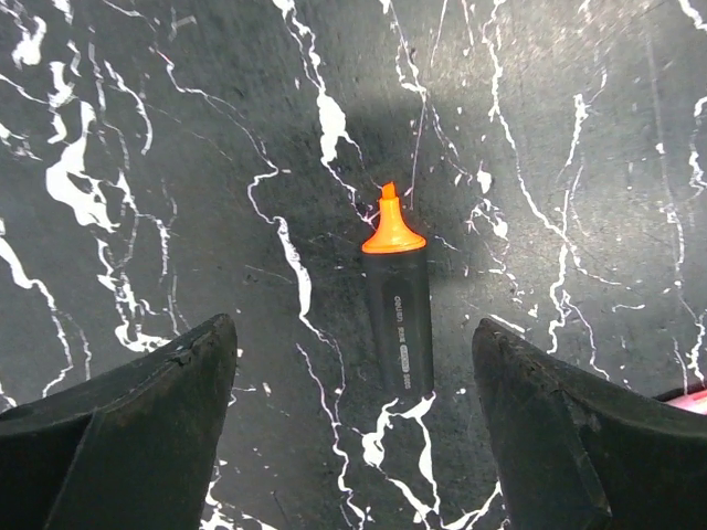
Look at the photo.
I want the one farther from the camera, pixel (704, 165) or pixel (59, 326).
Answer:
pixel (59, 326)
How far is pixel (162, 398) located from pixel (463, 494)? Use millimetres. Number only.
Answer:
204
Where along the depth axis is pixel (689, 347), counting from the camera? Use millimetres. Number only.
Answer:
209
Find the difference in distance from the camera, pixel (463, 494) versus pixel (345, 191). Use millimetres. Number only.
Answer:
39
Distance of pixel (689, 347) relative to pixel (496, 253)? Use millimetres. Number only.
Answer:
98
